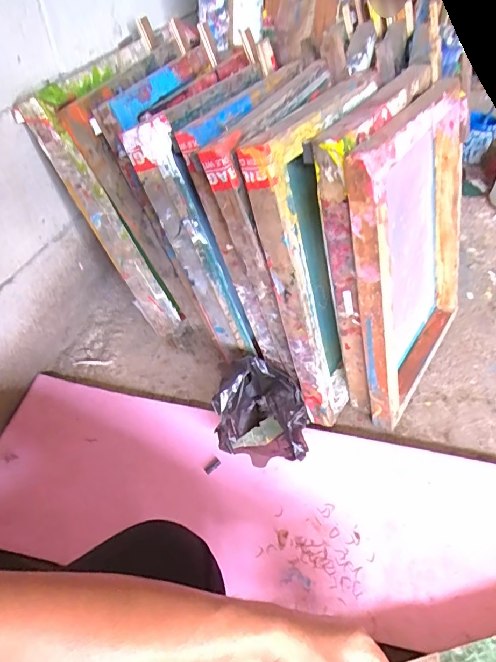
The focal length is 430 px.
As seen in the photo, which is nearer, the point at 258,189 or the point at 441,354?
the point at 258,189

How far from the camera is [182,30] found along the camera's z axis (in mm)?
760

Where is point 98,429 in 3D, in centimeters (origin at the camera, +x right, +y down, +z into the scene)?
(-24.1, 15.8, 69.0)

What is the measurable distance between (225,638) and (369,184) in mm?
467

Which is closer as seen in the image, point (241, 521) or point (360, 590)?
point (360, 590)

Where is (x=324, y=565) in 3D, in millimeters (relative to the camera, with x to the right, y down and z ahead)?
(101, 313, 570)

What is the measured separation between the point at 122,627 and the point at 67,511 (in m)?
0.327

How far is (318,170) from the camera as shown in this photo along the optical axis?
0.509m

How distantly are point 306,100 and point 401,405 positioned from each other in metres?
0.504

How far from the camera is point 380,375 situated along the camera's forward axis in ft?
2.148

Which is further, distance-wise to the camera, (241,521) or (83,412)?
(83,412)

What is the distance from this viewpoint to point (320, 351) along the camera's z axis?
0.630 meters

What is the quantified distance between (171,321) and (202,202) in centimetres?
27.1

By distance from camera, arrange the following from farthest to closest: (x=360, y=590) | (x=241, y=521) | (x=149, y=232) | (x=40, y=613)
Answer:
(x=149, y=232)
(x=241, y=521)
(x=360, y=590)
(x=40, y=613)

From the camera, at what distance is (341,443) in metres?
0.690

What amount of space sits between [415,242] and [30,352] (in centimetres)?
67.1

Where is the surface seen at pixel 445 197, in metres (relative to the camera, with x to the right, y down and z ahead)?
(0.342, -0.230, 0.740)

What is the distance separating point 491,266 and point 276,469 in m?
0.745

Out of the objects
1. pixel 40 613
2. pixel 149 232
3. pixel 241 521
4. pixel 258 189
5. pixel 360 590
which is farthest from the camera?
pixel 149 232

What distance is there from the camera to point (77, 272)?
779 millimetres

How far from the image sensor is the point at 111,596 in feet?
1.125

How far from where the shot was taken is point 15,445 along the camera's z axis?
0.660m

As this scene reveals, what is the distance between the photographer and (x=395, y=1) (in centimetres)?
187.7
